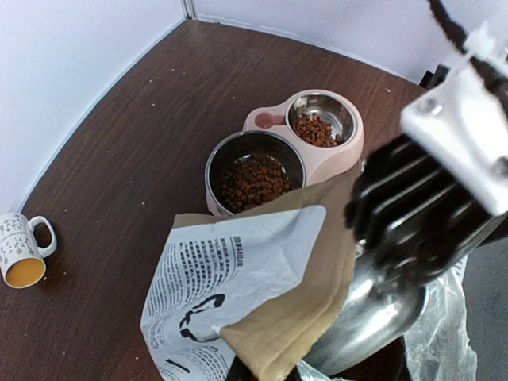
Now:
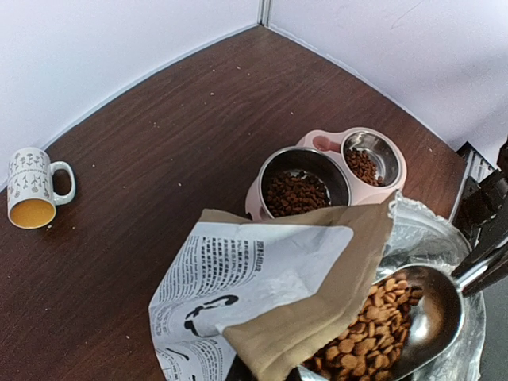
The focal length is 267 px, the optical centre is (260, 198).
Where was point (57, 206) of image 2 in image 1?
[45, 259]
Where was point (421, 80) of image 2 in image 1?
[360, 22]
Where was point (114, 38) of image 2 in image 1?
[47, 85]
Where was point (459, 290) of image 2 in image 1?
moved
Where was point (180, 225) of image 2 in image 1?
[153, 241]
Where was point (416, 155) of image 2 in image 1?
[373, 101]
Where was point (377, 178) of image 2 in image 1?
[334, 137]
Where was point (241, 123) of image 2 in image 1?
[186, 124]
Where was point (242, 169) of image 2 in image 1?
[196, 170]
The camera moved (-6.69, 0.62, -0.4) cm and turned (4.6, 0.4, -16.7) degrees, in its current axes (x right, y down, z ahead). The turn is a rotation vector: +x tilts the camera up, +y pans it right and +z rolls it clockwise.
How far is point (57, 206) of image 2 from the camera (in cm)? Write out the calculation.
Match in image 1: (45, 259)
Lens distortion: too large to triangulate
Estimated depth ~ 38.1 cm
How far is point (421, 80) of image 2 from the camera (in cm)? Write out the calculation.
Match in image 1: (360, 22)
Lens distortion: too large to triangulate
Estimated depth ~ 54.4 cm
